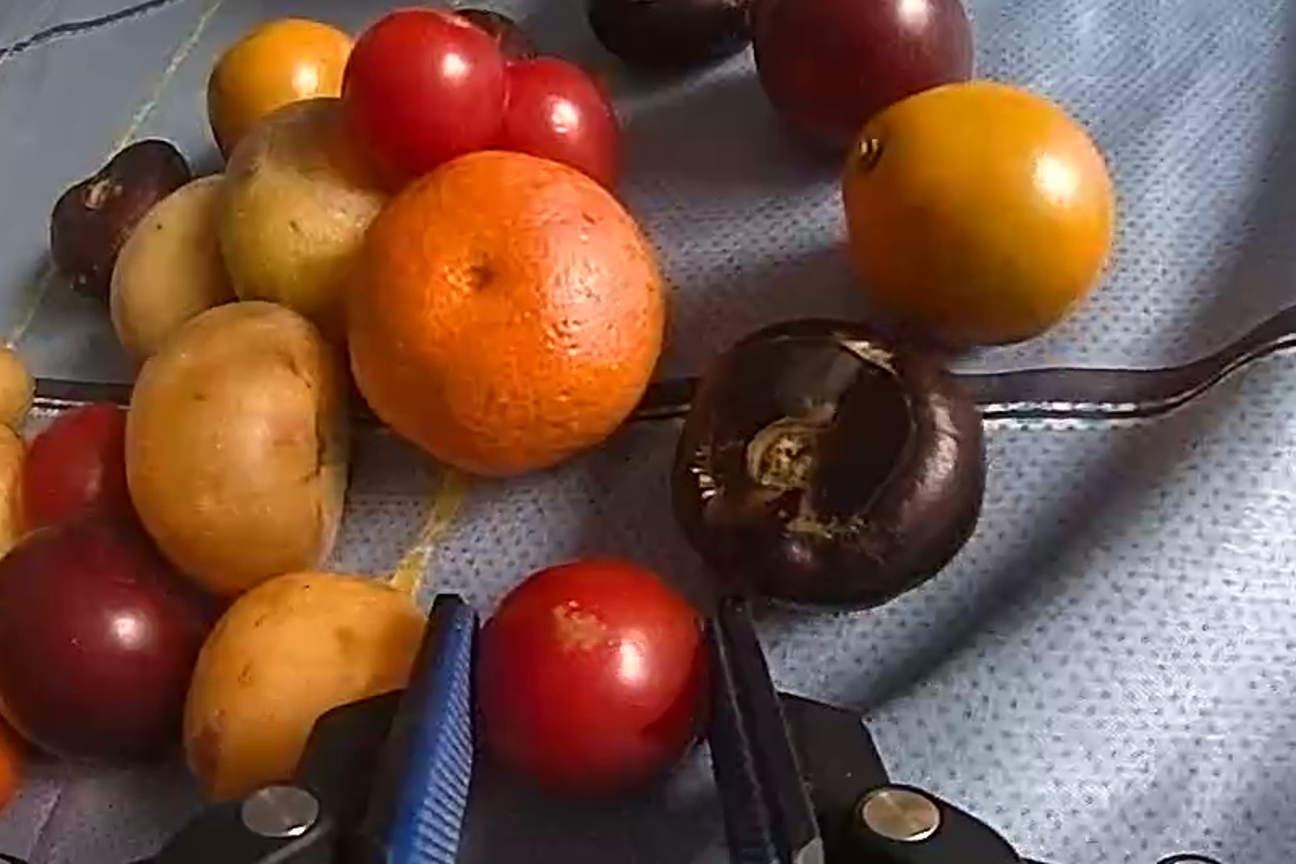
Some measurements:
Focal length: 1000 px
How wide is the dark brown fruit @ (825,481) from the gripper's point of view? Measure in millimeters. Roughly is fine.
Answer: 40 millimetres
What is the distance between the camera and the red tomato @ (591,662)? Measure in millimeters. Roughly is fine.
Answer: 106 millimetres
